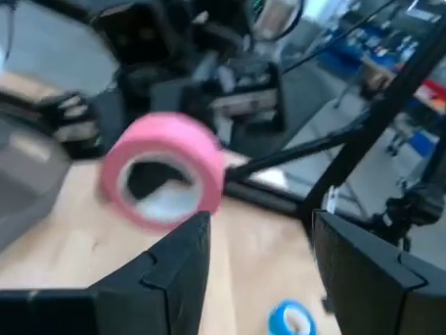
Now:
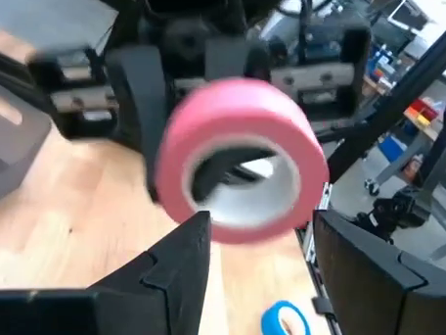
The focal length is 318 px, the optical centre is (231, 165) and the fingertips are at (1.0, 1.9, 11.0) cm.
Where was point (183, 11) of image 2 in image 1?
[143, 61]
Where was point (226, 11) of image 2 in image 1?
[175, 58]
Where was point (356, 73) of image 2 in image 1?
[279, 97]
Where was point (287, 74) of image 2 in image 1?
[225, 102]
